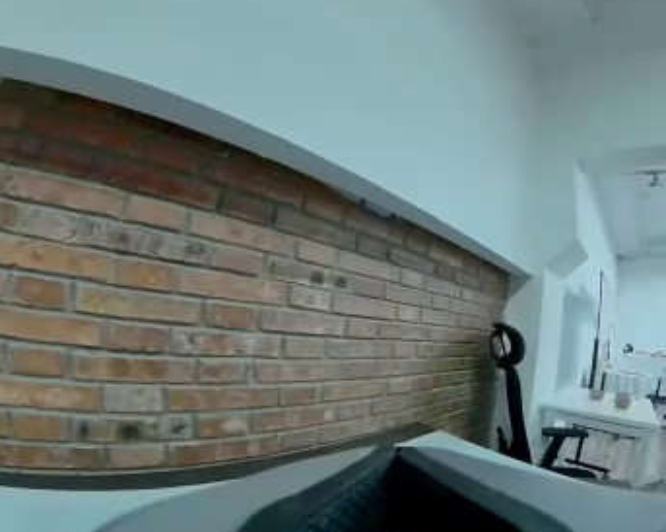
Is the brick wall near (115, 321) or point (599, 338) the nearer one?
The brick wall near (115, 321).
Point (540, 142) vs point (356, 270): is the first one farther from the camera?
Yes.
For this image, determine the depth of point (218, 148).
About 60.1 centimeters.
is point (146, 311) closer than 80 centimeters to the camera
Yes.
